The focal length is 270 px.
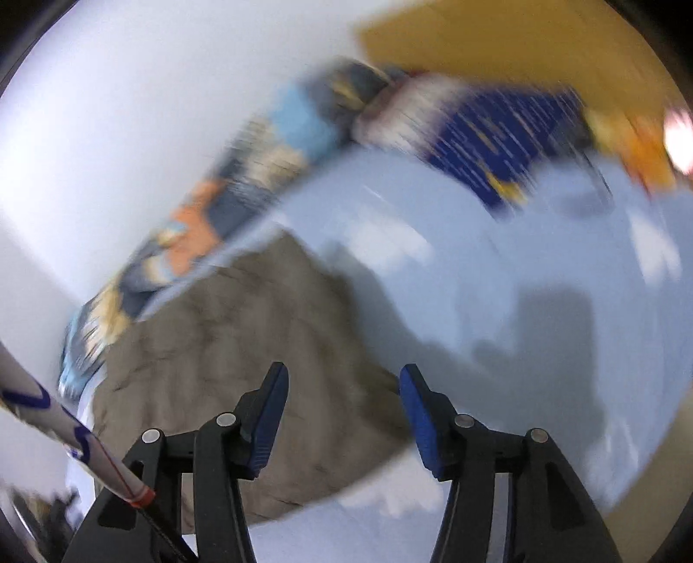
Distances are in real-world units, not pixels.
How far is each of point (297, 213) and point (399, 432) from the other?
0.468m

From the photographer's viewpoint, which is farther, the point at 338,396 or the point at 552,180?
the point at 552,180

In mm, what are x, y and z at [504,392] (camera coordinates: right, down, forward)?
(138, 79, 185)

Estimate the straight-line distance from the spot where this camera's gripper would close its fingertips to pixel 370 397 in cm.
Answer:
6.4

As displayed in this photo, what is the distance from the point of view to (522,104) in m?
0.280

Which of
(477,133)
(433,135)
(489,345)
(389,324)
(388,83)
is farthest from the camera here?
(388,83)

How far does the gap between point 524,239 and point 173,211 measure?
896 mm

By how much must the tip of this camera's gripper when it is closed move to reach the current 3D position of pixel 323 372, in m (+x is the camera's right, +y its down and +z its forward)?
(-0.015, 0.020, 0.070)

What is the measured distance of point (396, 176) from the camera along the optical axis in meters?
0.457

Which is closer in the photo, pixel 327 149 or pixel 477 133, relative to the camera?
pixel 477 133

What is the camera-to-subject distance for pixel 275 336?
0.761 ft

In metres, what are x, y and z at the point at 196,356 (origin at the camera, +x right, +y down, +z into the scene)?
(-0.150, 0.059, 0.241)

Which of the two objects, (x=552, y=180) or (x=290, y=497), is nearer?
(x=290, y=497)

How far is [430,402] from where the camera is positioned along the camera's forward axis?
0.084m

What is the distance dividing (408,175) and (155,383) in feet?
1.672

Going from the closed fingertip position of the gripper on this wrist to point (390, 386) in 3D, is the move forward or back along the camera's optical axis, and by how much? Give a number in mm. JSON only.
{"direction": "forward", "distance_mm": 58}

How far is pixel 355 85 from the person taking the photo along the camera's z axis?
0.501 meters

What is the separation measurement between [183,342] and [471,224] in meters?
0.380

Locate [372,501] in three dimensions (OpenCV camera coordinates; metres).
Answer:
(0.027, 0.181, 0.187)

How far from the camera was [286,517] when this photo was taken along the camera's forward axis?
19.9 centimetres

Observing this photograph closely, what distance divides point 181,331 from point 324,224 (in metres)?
0.293

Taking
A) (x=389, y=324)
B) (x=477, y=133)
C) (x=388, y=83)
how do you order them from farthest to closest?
1. (x=388, y=83)
2. (x=477, y=133)
3. (x=389, y=324)

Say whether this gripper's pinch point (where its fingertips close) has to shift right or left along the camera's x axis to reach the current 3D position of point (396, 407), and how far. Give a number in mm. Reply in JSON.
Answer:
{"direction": "right", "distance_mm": 38}

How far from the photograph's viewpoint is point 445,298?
10.46 inches

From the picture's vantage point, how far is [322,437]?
0.172 meters

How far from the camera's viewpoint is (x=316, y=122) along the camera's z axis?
552 mm

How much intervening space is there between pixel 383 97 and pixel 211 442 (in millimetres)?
805
